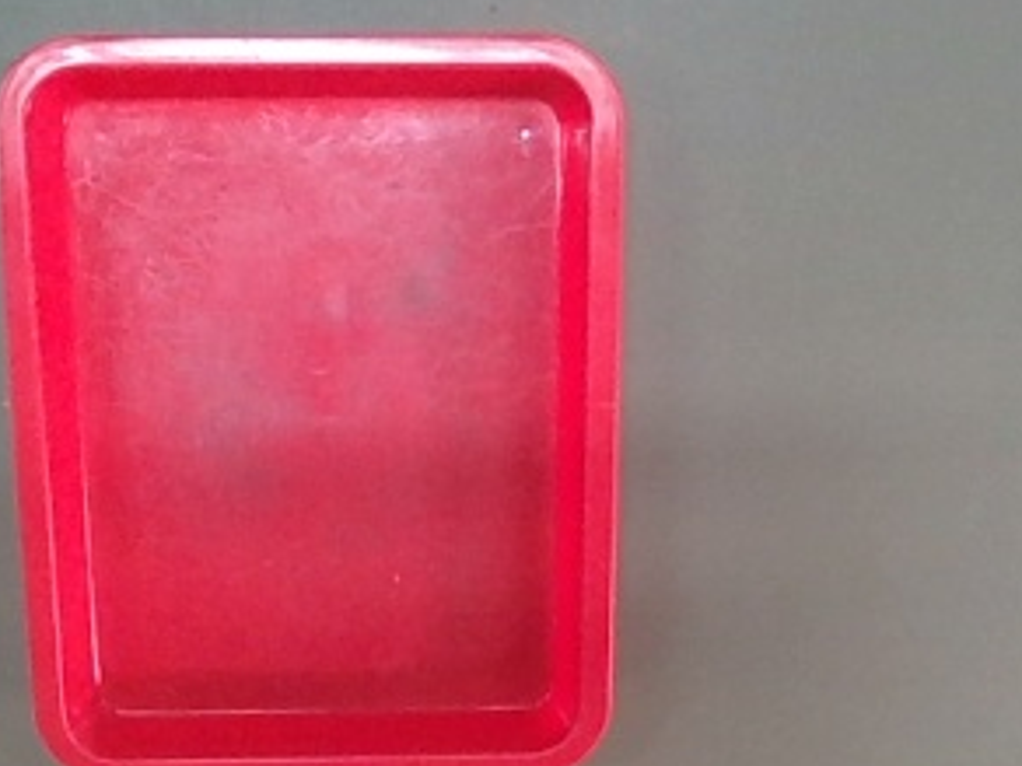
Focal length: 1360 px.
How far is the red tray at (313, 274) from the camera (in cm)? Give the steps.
Real size ≈ 26.2 cm
Edges: (15, 410), (614, 410)
Apparent size = 614 - 15 = 599 px
Depth = focal length * real size / apparent size = 1360 * 26.2 / 599 = 59.5 cm
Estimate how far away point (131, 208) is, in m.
0.598
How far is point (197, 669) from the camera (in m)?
0.643
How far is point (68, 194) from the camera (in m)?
0.595
